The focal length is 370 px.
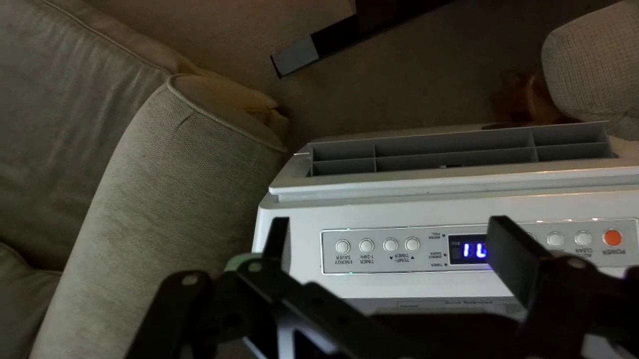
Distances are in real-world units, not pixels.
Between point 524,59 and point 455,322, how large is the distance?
1.196 meters

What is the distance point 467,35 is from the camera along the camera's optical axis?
1085mm

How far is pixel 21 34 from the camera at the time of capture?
83.9cm

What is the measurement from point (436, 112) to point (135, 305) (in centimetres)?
93.4

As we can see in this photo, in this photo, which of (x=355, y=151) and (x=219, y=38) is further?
(x=219, y=38)

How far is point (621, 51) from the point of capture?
2.137ft

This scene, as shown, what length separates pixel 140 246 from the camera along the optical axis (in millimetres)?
574

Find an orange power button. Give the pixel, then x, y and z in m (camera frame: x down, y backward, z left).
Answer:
[613,238], at (0.056, -0.367, -0.293)

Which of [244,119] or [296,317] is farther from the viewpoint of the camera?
[244,119]

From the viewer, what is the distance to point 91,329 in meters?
0.612

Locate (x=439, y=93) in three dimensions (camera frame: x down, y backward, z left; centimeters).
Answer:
(-26.8, -111.2, -36.0)

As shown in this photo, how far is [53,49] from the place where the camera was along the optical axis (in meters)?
0.834

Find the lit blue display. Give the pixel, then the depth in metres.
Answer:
(467,249), 0.380 metres

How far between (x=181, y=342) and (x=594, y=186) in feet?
1.422

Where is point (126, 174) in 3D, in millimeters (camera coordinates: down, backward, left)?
(-12, -570, 301)

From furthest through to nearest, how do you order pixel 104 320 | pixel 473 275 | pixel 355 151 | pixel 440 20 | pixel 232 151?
pixel 440 20
pixel 104 320
pixel 232 151
pixel 355 151
pixel 473 275

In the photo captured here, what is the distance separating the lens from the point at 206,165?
54.5 cm

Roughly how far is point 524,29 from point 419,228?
966mm

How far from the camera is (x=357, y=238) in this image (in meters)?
0.398
